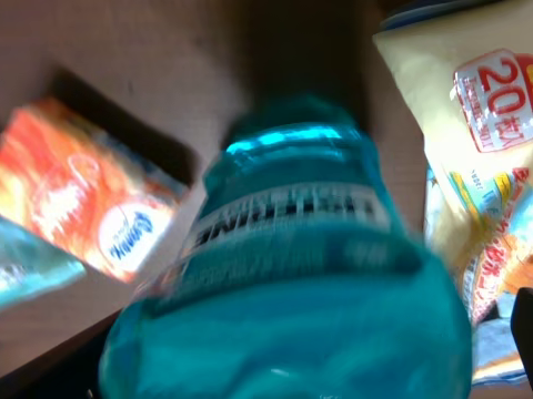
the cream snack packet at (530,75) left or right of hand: right
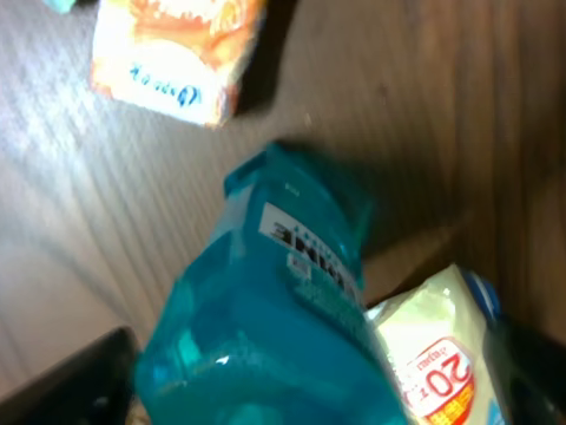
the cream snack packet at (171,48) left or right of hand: left
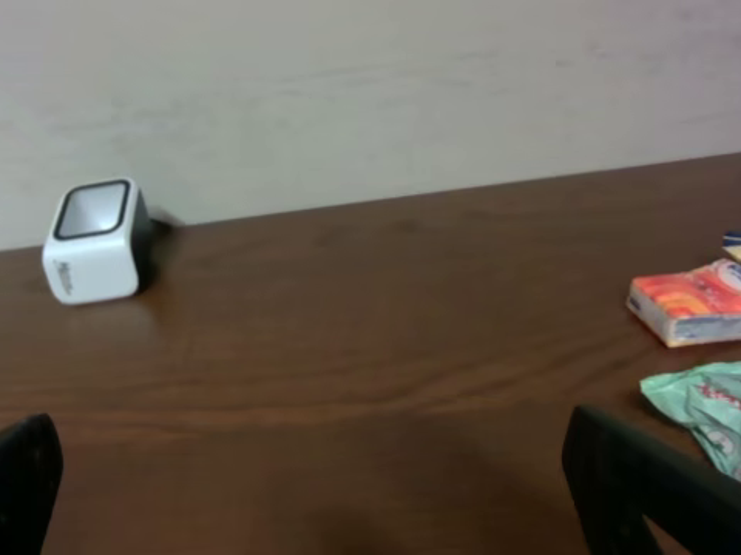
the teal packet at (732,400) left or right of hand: right
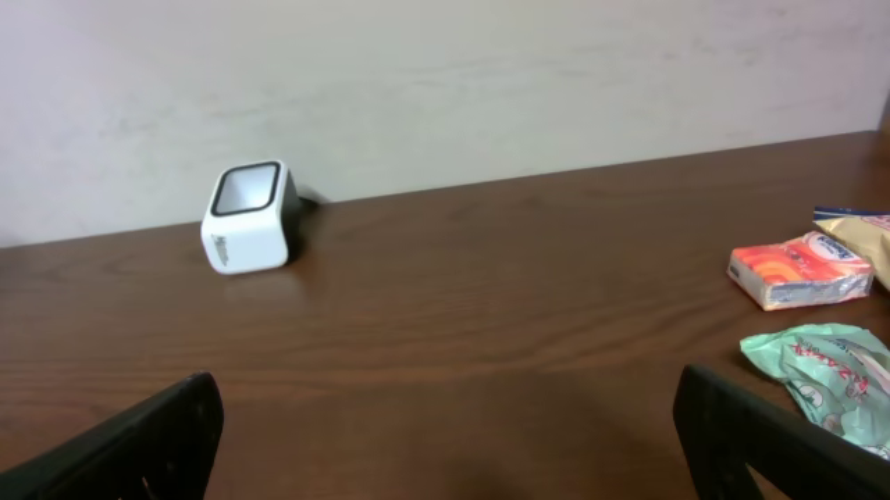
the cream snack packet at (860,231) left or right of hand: right
